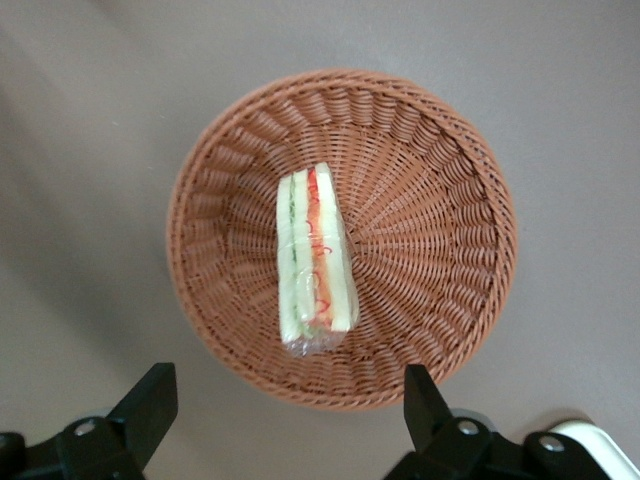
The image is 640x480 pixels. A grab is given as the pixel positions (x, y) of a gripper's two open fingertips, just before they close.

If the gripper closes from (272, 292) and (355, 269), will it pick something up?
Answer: Yes

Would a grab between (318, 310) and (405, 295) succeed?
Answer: No

